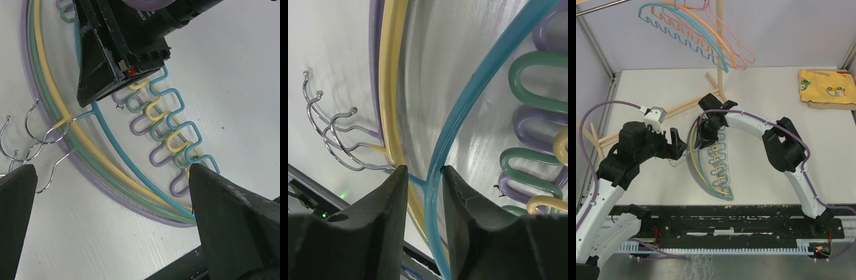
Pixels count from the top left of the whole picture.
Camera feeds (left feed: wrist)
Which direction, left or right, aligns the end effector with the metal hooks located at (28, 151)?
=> left
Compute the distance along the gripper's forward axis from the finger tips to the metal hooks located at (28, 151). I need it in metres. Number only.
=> 0.113
